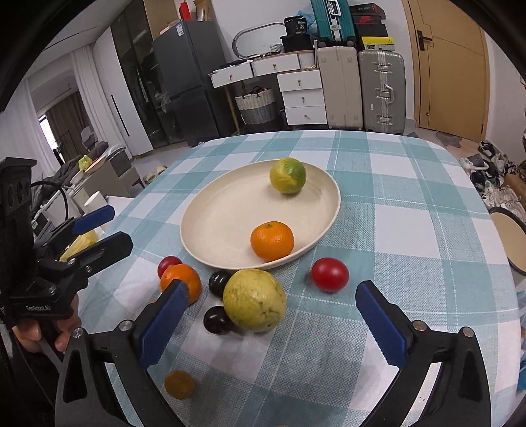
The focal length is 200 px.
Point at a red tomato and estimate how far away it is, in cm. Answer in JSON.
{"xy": [329, 274], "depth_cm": 15.0}
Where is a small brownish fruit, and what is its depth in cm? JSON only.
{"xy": [180, 384], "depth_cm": 10.7}
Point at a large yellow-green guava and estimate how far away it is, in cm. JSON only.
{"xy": [255, 301], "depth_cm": 12.6}
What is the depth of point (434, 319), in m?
0.116
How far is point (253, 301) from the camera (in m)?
0.126
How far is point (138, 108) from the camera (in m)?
1.925
